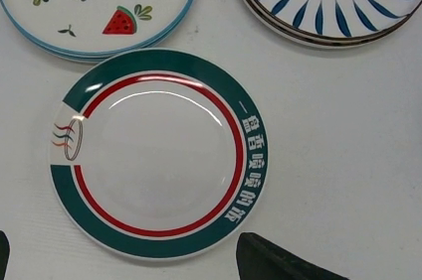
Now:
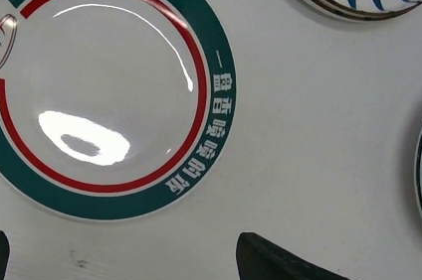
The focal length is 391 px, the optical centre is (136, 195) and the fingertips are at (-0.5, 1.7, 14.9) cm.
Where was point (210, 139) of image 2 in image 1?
[253, 171]
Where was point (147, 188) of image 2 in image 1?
[210, 223]
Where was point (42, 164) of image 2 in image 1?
[120, 223]
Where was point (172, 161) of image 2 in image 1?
[226, 197]
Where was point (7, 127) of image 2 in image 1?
[88, 200]
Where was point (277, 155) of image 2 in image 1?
[321, 172]
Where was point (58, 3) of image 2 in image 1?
[108, 101]
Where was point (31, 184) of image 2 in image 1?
[115, 240]
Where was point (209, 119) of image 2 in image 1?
[248, 155]
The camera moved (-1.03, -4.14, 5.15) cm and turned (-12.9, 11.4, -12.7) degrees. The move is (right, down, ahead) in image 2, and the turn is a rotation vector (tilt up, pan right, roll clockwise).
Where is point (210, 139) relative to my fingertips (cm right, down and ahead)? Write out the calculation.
Match in image 1: (253, 171)
Lens distortion: small
Without the rotation = (253, 171) rotated by (12.9, -11.4, 12.7) degrees = (187, 101)
Shift in y = 101 - 139 = -38 px
Pixels from centre = 101 - 195 = -94 px
Depth = (focal length * move down - pixels from centre * move ahead) / shift = (391 * (-4.14) - (-94) * 5.15) / (-38) = (-1618.74 - (-484.1)) / (-38) = -1134.64 / (-38) = 29.9 cm
Right of the camera = (x - centre x) * depth / focal length = (210 - 136) * 29.9 / 391 = 5.7 cm
Down from the camera = (y - centre y) * depth / focal length = (139 - 195) * 29.9 / 391 = -4.3 cm
Offset = (right, down, depth) - fingertips = (5.7, -4.3, 29.9) - (-0.5, 1.7, 14.9) = (6.2, -6.0, 15.0) cm
Between the fingers? no
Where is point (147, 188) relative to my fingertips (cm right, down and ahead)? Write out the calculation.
Match in image 1: (210, 223)
Lens distortion: small
Without the rotation = (210, 223) rotated by (12.9, -11.4, 12.7) degrees = (134, 142)
Shift in y = 142 - 188 = -46 px
Pixels from centre = 142 - 195 = -53 px
Depth = (focal length * move down - pixels from centre * move ahead) / shift = (391 * (-4.14) - (-53) * 5.15) / (-46) = (-1618.74 - (-272.95)) / (-46) = -1345.79 / (-46) = 29.3 cm
Right of the camera = (x - centre x) * depth / focal length = (147 - 136) * 29.3 / 391 = 0.8 cm
Down from the camera = (y - centre y) * depth / focal length = (188 - 195) * 29.3 / 391 = -0.5 cm
Offset = (right, down, depth) - fingertips = (0.8, -0.5, 29.3) - (-0.5, 1.7, 14.9) = (1.3, -2.2, 14.4) cm
Between the fingers? no
